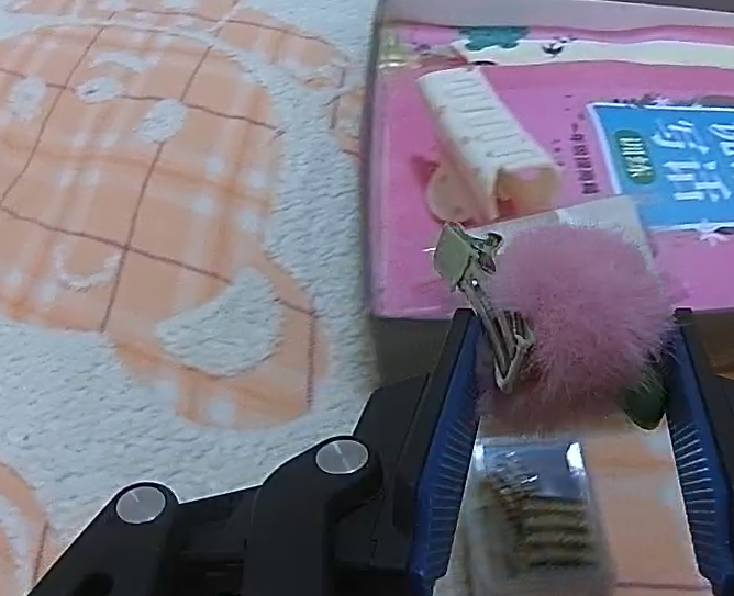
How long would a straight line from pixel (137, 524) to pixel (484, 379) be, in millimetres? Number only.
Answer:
58
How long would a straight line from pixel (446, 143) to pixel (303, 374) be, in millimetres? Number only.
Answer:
94
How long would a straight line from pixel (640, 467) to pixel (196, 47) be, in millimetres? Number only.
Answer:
277
